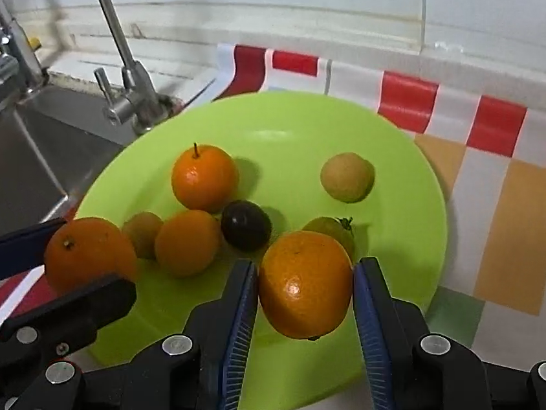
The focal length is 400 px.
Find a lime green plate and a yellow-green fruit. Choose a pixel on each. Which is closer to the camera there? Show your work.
Lime green plate: at (279, 136), depth ≈ 26.9 cm
Yellow-green fruit: at (347, 177), depth ≈ 21.7 cm
Comparison: 21.7 < 26.9
Closer: yellow-green fruit
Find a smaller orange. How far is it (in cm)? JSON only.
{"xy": [85, 250], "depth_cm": 13.3}
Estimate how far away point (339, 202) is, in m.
0.228
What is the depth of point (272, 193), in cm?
24.0
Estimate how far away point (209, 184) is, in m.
0.217
